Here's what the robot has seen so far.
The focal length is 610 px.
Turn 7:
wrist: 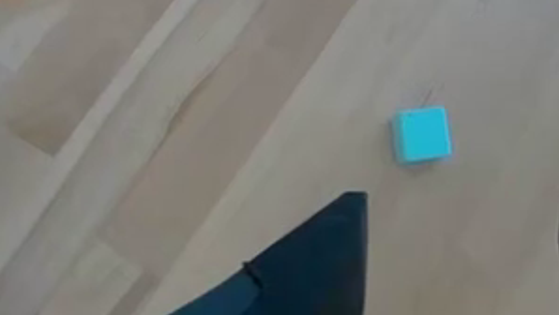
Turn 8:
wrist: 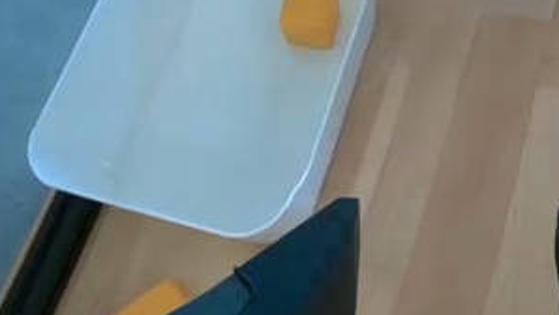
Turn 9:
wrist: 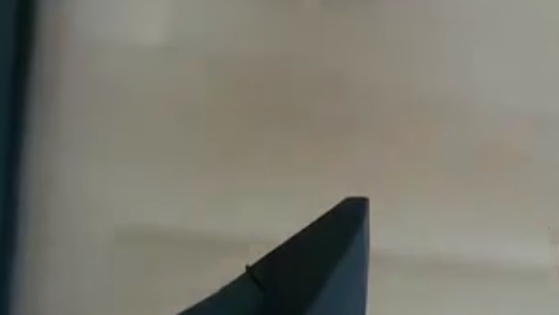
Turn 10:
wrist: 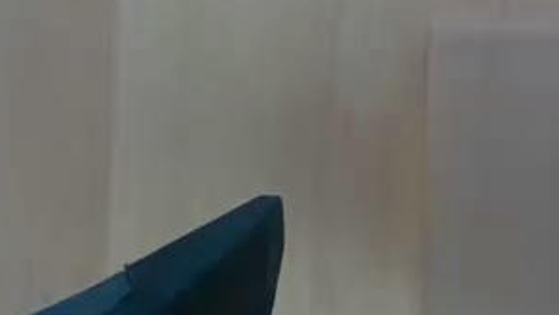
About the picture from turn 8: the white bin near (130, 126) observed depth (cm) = 41.8
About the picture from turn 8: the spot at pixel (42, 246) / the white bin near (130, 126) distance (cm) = 8.8
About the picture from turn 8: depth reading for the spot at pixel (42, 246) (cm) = 40.4
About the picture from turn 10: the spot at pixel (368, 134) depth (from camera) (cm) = 13.2
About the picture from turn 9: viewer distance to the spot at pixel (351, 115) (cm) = 21.6
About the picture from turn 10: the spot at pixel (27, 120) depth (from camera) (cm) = 15.2
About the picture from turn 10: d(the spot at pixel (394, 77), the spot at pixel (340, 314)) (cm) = 5.6
